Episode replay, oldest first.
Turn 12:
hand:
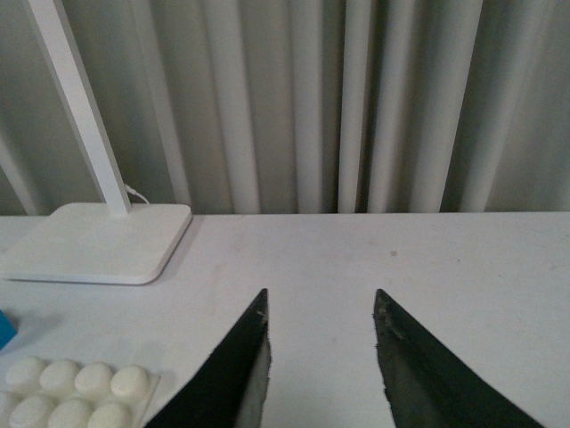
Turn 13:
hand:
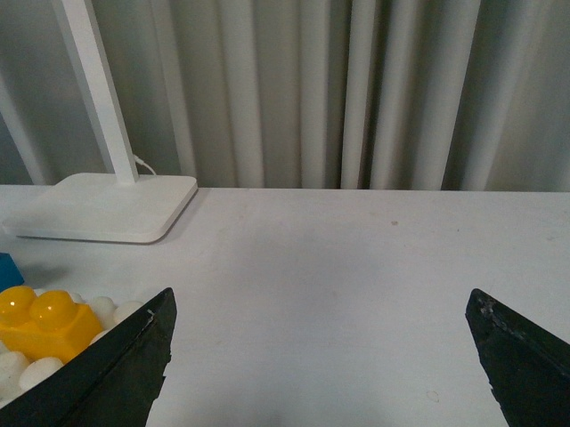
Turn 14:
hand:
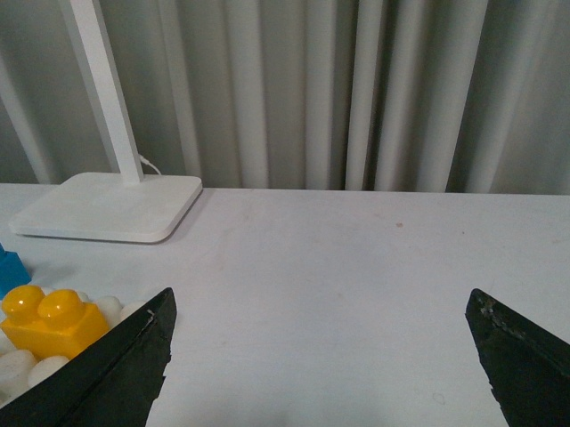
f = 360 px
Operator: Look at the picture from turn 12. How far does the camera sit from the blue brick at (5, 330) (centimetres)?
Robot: approximately 34.9 cm
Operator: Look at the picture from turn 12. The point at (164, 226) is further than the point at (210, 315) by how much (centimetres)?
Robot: approximately 11.9 cm
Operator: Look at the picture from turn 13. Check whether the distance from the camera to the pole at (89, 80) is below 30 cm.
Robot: no
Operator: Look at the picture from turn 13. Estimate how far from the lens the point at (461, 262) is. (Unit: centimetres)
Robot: approximately 39.0 cm
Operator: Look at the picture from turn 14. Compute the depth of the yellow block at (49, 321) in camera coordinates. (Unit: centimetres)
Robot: approximately 23.6 cm
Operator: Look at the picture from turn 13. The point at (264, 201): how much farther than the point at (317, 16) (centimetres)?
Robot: approximately 7.8 cm
